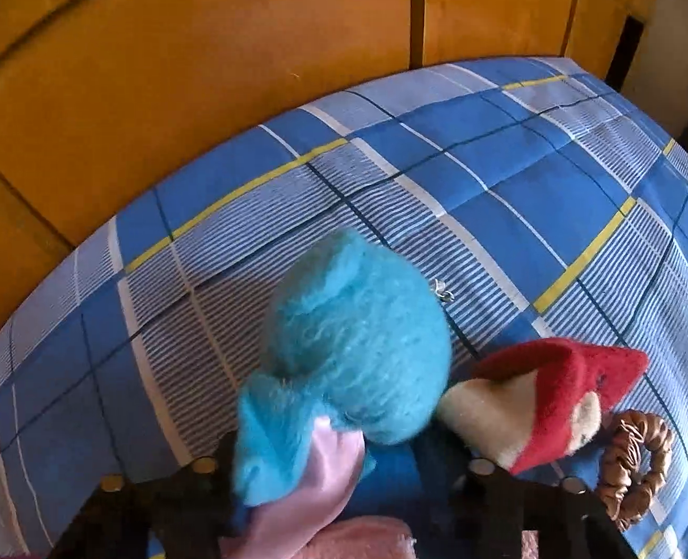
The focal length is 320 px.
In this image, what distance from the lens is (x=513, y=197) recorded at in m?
0.174

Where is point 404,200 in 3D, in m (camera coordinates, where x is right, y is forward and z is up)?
(0.033, 0.174, 0.044)

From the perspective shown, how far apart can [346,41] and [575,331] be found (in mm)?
282

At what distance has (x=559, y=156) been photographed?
0.194 m

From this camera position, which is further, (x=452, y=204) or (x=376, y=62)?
(x=376, y=62)

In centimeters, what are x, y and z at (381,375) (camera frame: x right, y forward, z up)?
(1.0, 8.0, -2.5)

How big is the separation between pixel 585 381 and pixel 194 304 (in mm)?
173

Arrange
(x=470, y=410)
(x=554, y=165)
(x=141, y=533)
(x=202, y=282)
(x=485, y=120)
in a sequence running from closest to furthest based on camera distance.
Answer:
(x=141, y=533)
(x=470, y=410)
(x=202, y=282)
(x=554, y=165)
(x=485, y=120)

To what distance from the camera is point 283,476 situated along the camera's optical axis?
7.3cm

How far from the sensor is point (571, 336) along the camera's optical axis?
131 mm

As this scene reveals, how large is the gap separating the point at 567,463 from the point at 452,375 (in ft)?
0.239

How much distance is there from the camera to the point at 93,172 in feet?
0.604

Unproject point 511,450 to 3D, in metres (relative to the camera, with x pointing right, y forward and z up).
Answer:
(0.051, 0.078, -0.050)

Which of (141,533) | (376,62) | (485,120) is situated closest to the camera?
(141,533)

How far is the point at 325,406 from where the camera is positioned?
0.264 ft

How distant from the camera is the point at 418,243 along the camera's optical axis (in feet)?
0.524

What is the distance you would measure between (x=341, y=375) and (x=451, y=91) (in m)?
0.262

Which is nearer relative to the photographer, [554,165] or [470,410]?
[470,410]

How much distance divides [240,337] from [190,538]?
0.099 metres

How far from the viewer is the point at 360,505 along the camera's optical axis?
0.104m

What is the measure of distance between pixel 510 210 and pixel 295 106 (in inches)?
7.93

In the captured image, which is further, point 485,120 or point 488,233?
point 485,120

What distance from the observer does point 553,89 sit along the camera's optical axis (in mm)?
251
